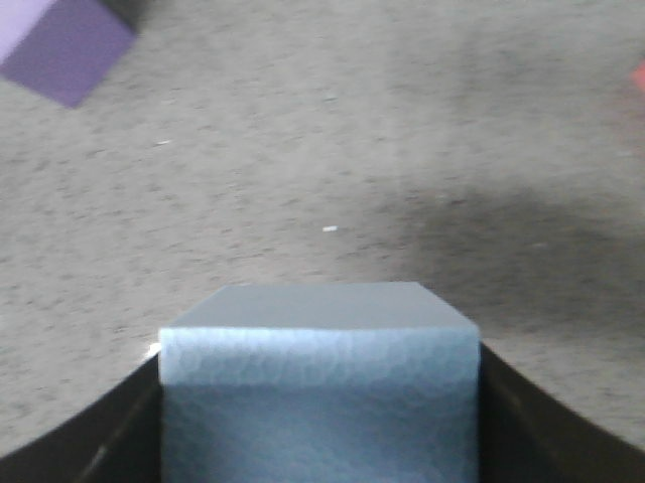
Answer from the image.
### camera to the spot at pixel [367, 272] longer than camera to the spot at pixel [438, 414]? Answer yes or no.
Yes.

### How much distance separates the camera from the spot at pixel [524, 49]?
Around 0.260 metres.

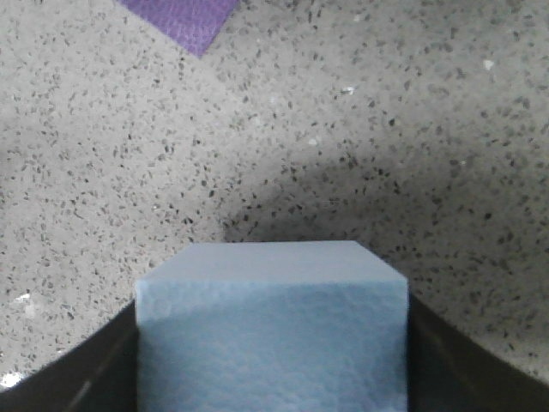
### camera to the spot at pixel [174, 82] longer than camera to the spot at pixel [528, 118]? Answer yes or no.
Yes.

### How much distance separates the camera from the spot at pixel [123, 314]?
Around 0.094 metres.

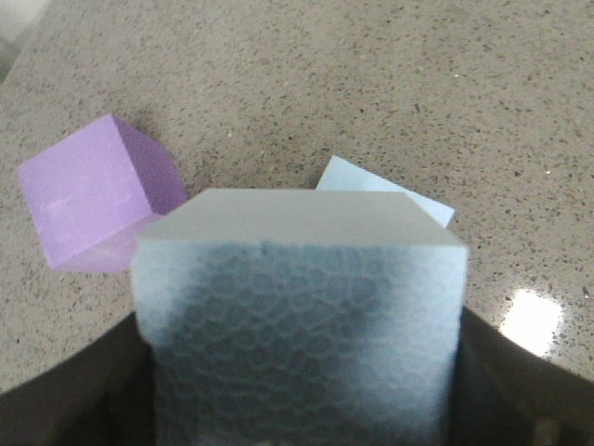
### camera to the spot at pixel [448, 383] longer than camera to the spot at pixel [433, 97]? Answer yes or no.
No.

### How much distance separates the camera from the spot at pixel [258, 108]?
Around 0.287 metres.

